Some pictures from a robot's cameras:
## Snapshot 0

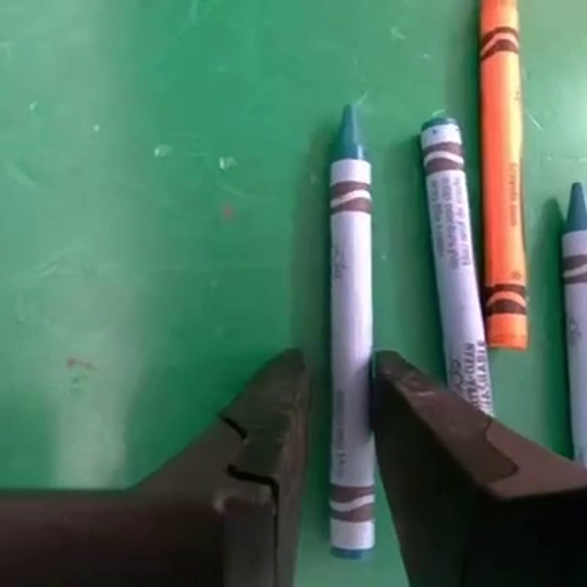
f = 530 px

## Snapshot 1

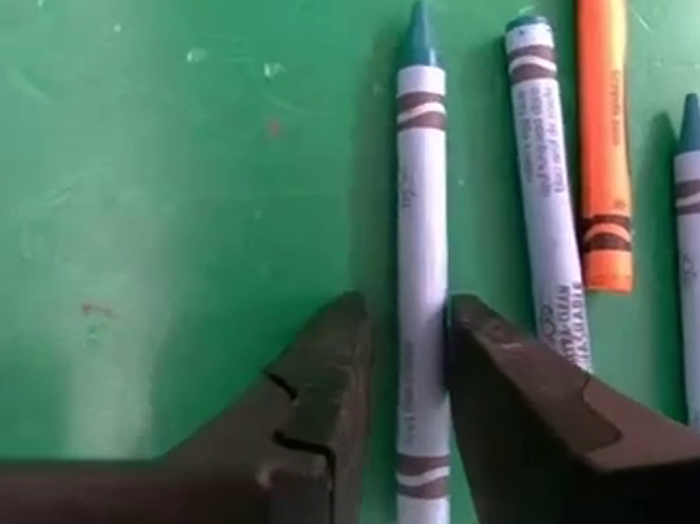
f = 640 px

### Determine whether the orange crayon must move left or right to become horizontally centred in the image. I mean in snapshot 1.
left

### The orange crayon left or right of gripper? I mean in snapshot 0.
right

